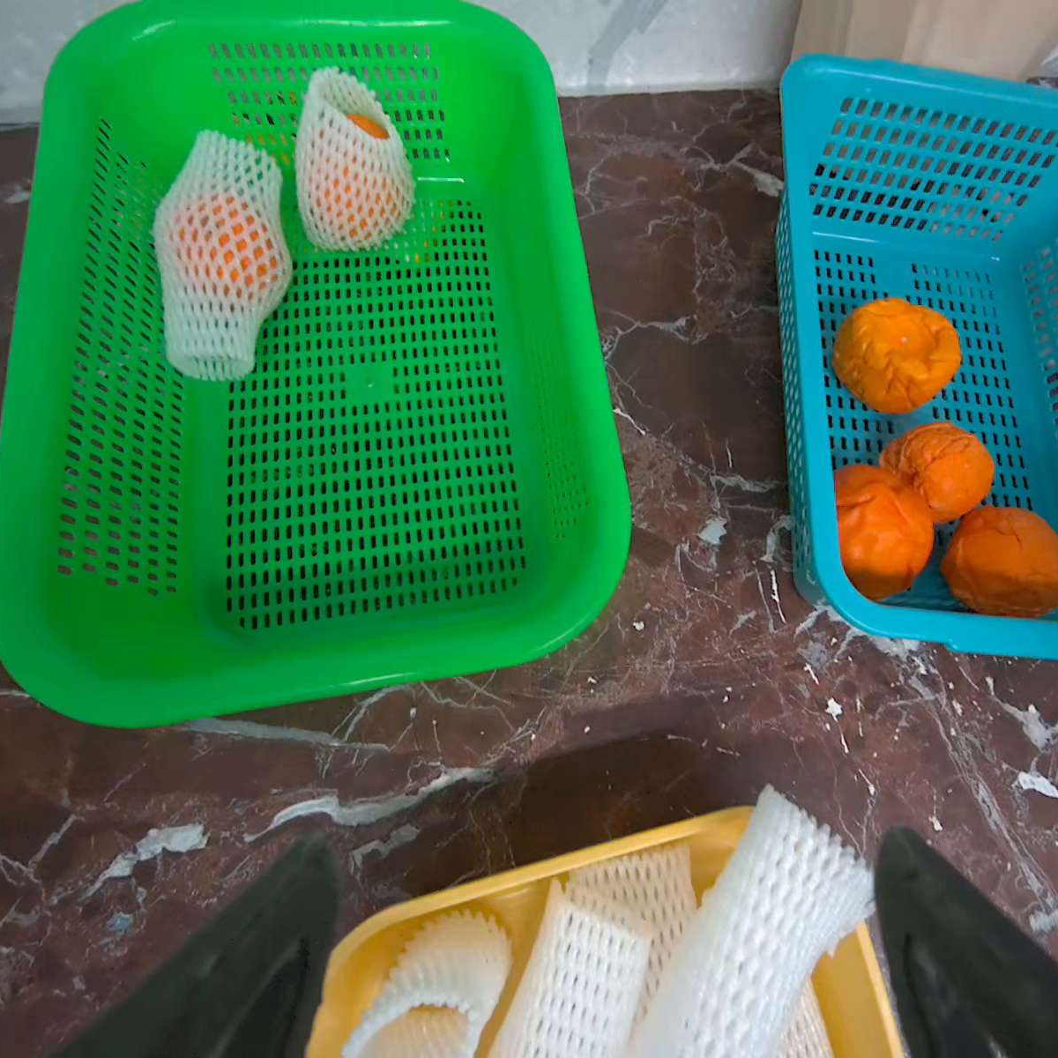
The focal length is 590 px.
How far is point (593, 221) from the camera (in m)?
0.454
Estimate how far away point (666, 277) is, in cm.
44.5
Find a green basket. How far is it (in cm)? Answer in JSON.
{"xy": [357, 519], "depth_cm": 35.3}
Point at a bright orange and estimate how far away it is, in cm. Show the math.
Position in the image: (898, 343)
Edges: (855, 311), (936, 393)
Apparent size = √((936 - 855)² + (393 - 311)²) = 115 px
Actual size ≈ 7.1 cm
Depth = focal length · actual size / apparent size = 590 · 7.1 / 115 = 36.4 cm
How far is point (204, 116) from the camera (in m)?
0.369
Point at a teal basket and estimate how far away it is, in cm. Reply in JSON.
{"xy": [987, 200], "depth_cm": 44.3}
